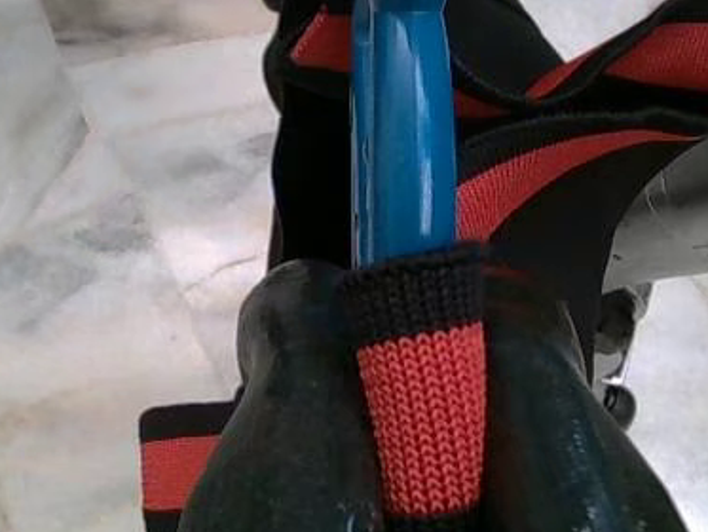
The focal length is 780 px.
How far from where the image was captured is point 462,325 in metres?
0.062

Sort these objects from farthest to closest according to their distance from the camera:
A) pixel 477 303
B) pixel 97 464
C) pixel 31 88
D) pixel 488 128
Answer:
1. pixel 31 88
2. pixel 97 464
3. pixel 488 128
4. pixel 477 303

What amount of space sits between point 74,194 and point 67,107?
13.5 cm

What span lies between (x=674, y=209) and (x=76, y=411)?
74.3cm

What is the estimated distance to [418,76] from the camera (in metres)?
0.077

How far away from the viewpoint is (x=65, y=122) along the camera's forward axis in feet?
3.373

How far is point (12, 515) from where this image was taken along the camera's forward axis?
844 mm

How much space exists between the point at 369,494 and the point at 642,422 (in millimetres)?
951

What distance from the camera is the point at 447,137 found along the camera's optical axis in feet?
0.247

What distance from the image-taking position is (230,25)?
1103 mm

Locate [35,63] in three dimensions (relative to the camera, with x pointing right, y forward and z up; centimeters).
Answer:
(-44.5, 105.8, 28.3)

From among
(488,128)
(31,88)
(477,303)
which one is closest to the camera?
(477,303)

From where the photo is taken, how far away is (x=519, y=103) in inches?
4.66

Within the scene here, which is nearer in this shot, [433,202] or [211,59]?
[433,202]

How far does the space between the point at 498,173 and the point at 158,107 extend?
989mm

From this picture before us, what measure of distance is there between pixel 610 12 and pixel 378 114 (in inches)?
47.91

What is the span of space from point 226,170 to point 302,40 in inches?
35.53

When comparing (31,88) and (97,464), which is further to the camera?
(31,88)

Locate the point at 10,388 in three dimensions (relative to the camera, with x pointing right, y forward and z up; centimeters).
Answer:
(-40.6, 89.4, -14.5)

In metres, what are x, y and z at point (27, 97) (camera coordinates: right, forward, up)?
(-0.447, 1.037, 0.231)

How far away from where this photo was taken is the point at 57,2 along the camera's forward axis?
1.097 metres

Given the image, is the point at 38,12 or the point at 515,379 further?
the point at 38,12

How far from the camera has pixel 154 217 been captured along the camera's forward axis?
3.234ft
